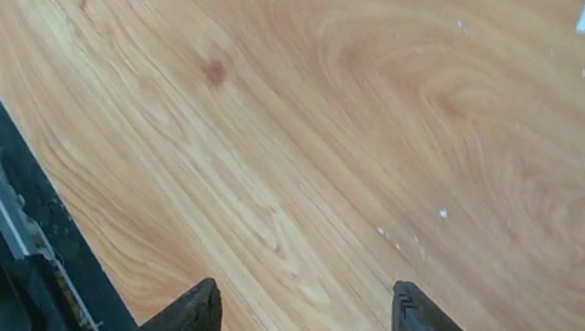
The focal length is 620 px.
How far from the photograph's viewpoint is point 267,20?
11.93 inches

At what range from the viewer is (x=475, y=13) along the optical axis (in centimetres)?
24.1

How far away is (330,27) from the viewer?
0.919 feet

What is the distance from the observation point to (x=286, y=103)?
0.929ft

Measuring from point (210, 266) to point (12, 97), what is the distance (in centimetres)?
21.3

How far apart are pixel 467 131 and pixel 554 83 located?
35 millimetres

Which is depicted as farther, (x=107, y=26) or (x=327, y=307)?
(x=107, y=26)

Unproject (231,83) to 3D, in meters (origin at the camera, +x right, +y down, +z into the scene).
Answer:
(-0.029, -0.039, 0.305)

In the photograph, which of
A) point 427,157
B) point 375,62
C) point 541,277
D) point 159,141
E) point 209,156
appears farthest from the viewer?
point 159,141

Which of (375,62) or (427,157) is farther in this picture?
(375,62)

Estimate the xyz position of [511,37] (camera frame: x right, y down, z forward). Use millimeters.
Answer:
(83, -48, 230)

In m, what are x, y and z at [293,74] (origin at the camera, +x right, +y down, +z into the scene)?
(0.001, -0.041, 0.285)

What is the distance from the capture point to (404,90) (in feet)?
0.821

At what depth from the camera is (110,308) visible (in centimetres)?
32.3

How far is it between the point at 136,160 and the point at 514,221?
201 mm

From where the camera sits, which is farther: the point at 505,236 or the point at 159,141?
the point at 159,141

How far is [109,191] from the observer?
1.100 feet

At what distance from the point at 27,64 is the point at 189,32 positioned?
5.55 inches

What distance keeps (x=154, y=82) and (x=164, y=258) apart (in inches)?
3.84

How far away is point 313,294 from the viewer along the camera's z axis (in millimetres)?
248

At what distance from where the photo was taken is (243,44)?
1.010ft

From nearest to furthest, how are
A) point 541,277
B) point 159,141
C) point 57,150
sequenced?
point 541,277 → point 159,141 → point 57,150

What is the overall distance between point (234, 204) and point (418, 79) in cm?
10.0
